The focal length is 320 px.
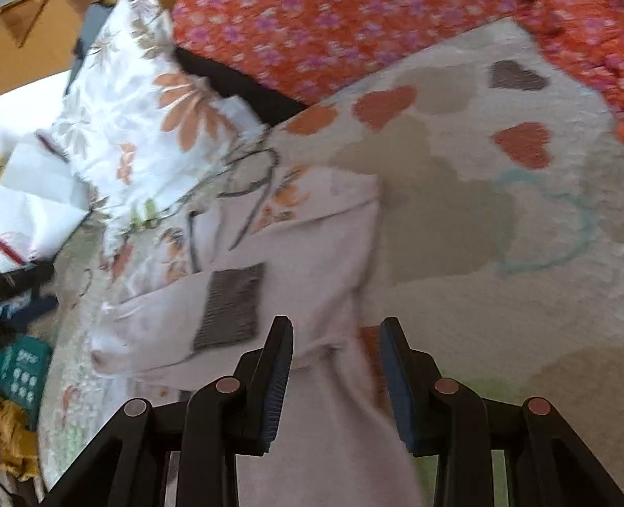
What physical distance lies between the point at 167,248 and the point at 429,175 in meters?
0.38

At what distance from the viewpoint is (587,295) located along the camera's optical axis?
0.14 metres

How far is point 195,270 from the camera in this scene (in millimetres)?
372

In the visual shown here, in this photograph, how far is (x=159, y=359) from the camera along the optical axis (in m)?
0.30

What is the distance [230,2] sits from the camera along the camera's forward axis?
1.164 feet

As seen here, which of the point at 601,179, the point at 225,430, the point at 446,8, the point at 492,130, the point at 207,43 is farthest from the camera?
the point at 207,43

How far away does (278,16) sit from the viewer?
1.229ft

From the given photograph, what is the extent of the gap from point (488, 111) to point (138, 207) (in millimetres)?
572

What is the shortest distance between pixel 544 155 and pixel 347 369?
0.24m

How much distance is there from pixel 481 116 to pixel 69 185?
950 millimetres

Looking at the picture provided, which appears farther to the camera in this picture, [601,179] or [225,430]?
[601,179]

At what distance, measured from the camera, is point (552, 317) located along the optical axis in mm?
150

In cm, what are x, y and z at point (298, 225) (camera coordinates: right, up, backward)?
(-1.2, 2.6, -28.6)

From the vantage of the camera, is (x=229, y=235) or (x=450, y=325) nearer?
(x=450, y=325)

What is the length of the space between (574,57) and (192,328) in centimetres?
51.2

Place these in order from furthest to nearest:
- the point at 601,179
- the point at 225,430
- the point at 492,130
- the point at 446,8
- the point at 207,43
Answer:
1. the point at 207,43
2. the point at 446,8
3. the point at 492,130
4. the point at 601,179
5. the point at 225,430

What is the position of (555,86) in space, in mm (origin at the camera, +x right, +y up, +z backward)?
(257, 177, -224)

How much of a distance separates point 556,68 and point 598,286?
27.2 centimetres

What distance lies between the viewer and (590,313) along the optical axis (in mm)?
134

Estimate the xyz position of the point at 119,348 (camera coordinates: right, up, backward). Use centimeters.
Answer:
(-26.0, -12.9, -35.3)

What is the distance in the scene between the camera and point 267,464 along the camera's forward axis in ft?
0.61

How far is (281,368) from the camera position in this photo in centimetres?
9.4

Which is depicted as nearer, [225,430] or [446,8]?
[225,430]
